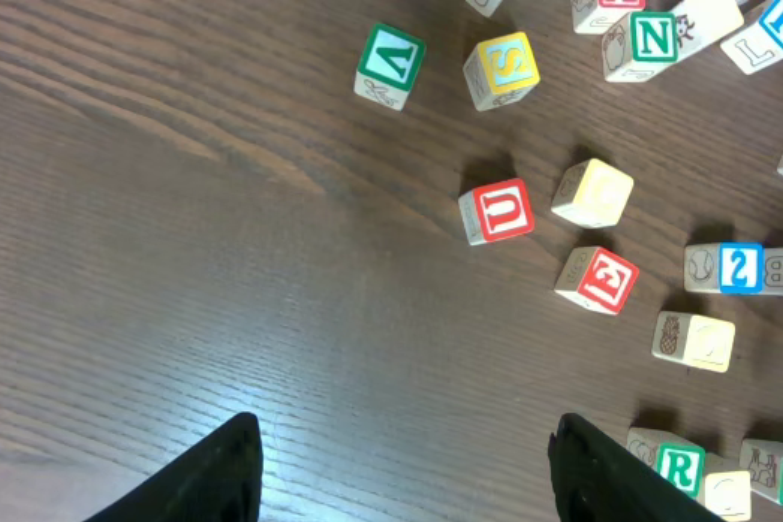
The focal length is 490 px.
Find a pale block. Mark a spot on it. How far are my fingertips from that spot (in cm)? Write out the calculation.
Where the fingertips would meet: pixel (398, 442), depth ≈ 9.5 cm
Pale block: pixel (693, 338), depth ≈ 28.2 cm
Ahead = object depth - fingertip depth = 28.2 - 9.5 = 18.7 cm
Right of the fingertips ≈ 17.0 cm
Down from the fingertips ≈ 0.6 cm
Distance = √(ahead² + right² + down²) = √(18.7² + 17.0² + 0.6²) = 25.3 cm
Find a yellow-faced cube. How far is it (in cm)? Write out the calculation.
Location: (590, 199)
Opposite edges: (563, 180), (624, 210)
Size in pixels = √((624 - 563)² + (210 - 180)²) = 68 px
True size ≈ 3.8 cm
Distance from the camera = focal length × true size / size in pixels = 490 × 3.8 / 68 = 27.4 cm
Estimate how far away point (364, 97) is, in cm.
28.5
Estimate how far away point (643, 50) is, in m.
0.278
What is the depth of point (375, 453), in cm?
28.5
